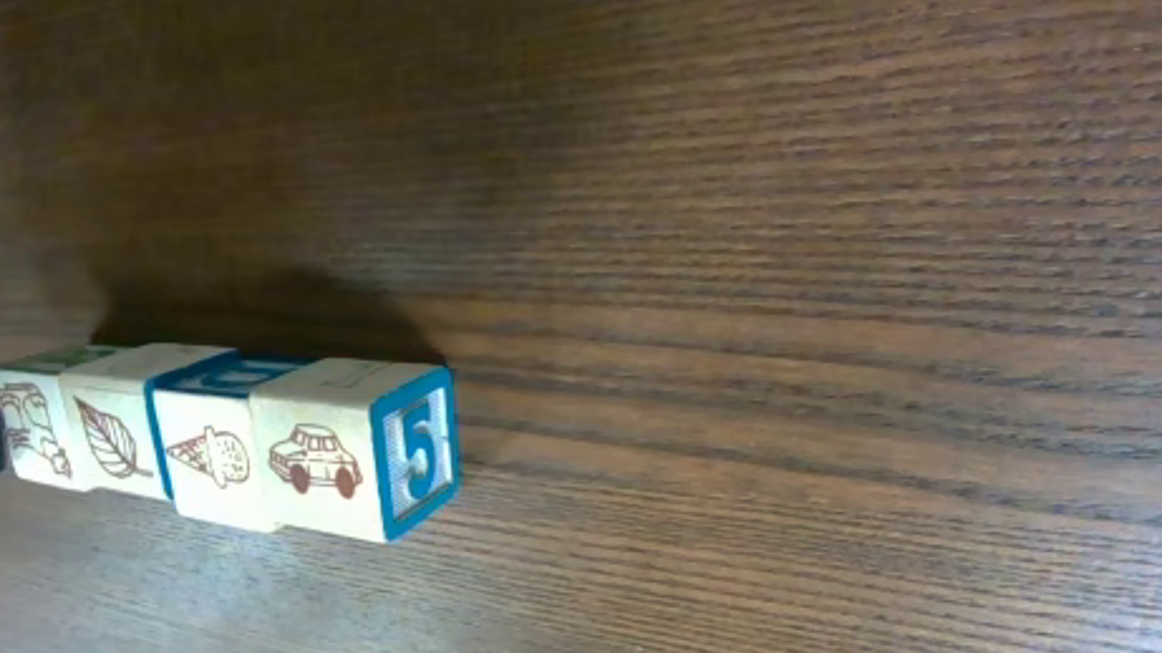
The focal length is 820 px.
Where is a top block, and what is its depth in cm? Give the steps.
Pixel: (356, 447)
Opposite edges: (258, 450), (457, 450)
Apparent size = 457 − 258 = 199 px
True size ≈ 4.1 cm
Distance = focal length × true size / apparent size = 820 × 4.1 / 199 = 16.9 cm
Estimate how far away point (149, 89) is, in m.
0.19
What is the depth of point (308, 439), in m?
0.16
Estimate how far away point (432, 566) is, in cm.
19.7
